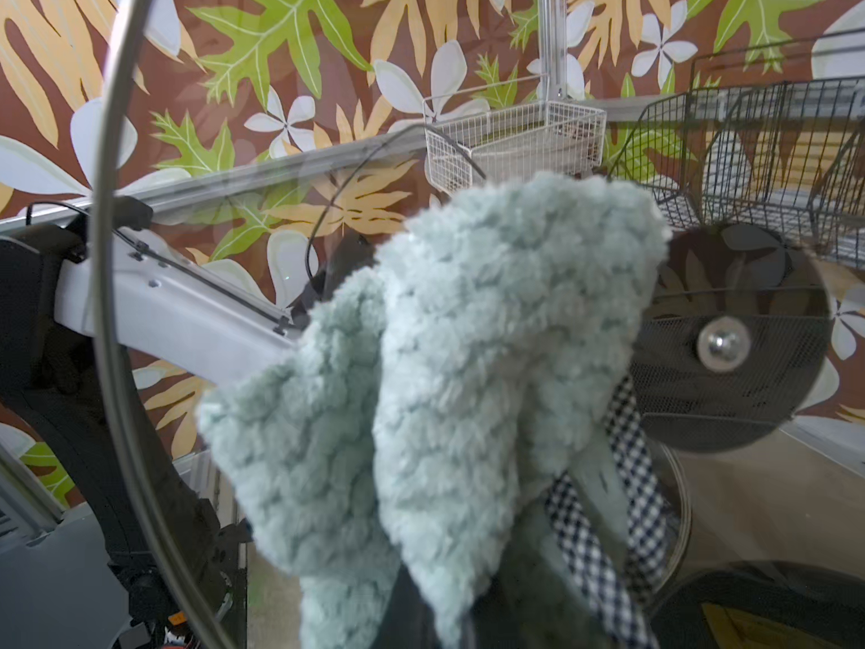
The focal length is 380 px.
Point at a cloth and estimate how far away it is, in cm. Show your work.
Position in the image: (386, 447)
Opposite edges: (277, 566), (666, 227)
Apparent size = sqrt((666 - 277)^2 + (566 - 227)^2) = 516 px
Real size: about 9.2 cm
Depth = focal length * real size / apparent size = 380 * 9.2 / 516 = 6.8 cm
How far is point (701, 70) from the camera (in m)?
0.510
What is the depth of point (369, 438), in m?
0.076
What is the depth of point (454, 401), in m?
0.064
